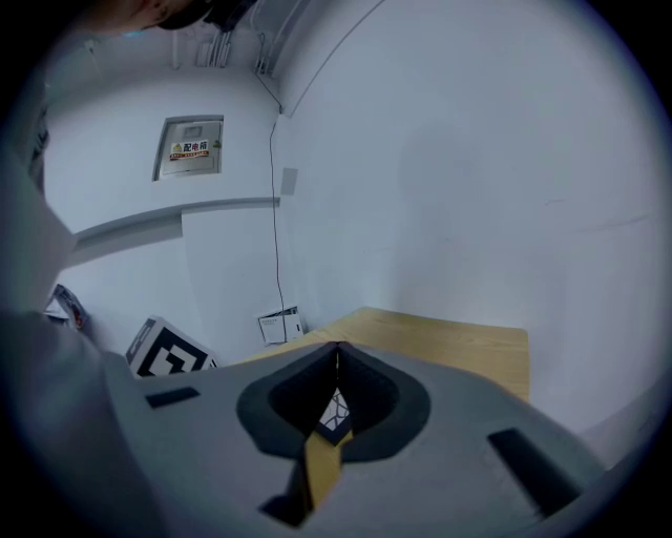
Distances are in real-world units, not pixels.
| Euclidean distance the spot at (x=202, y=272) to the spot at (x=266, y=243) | 44.7 cm. |
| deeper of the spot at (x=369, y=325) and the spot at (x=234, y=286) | The spot at (x=234, y=286). |
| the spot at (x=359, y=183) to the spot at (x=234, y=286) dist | 91.8 cm. |
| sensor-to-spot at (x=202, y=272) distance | 78.2 cm. |
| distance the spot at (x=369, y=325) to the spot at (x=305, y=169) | 92.6 cm. |
